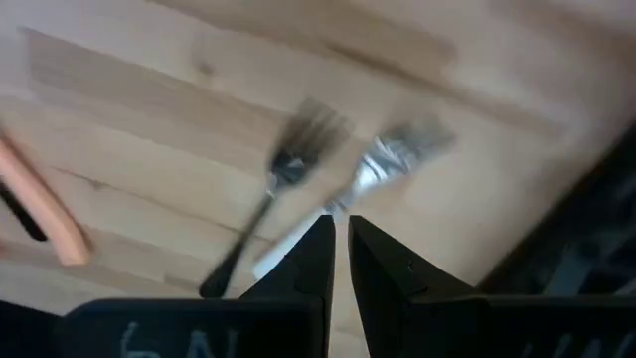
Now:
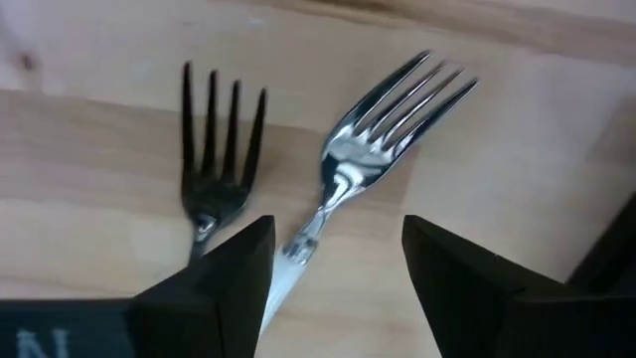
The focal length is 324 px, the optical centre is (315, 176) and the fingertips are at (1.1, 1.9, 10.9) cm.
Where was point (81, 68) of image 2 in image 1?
[238, 79]
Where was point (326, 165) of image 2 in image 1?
[360, 159]
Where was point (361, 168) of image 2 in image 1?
[380, 165]
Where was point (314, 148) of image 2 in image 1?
[357, 148]
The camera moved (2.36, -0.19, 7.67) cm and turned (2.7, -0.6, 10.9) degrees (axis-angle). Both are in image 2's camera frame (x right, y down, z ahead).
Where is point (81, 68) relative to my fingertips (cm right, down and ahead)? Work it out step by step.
In image 1: (238, 79)
Lens distortion: small
Corrected for the turn = (238, 79) rotated by (-2.7, 0.6, -10.9) degrees = (227, 111)
Parallax in x = 227 - 81 = 146 px
Pixels from centre = 227 - 315 = -88 px
Depth = (focal length × move right - pixels from centre × move ahead) / parallax = (324 × 2.36 - (-88) × 7.67) / 146 = (764.64 - (-674.96)) / 146 = 1439.6 / 146 = 9.9 cm
Right of the camera = (x - centre x) × depth / focal length = (81 - 315) × 9.9 / 324 = -7.1 cm
Down from the camera = (y - centre y) × depth / focal length = (68 - 176) × 9.9 / 324 = -3.3 cm
Offset = (right, down, depth) - fingertips = (-7.1, -3.3, 9.9) - (1.1, 1.9, 10.9) = (-8.2, -5.2, -1.0) cm
Between the fingers? no
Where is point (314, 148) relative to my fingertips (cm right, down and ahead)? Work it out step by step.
In image 1: (357, 148)
Lens distortion: small
Corrected for the turn = (357, 148) rotated by (-2.7, 0.6, -10.9) degrees = (356, 155)
Parallax in x = 356 - 314 = 42 px
Pixels from centre = 356 - 315 = 41 px
Depth = (focal length × move right - pixels from centre × move ahead) / parallax = (324 × 2.36 - 41 × 7.67) / 42 = (764.64 - 314.47) / 42 = 450.17 / 42 = 10.7 cm
Right of the camera = (x - centre x) × depth / focal length = (314 - 315) × 10.7 / 324 = 0.0 cm
Down from the camera = (y - centre y) × depth / focal length = (148 - 176) × 10.7 / 324 = -0.9 cm
Offset = (right, down, depth) - fingertips = (0.0, -0.9, 10.7) - (1.1, 1.9, 10.9) = (-1.1, -2.8, -0.2) cm
Between the fingers? no
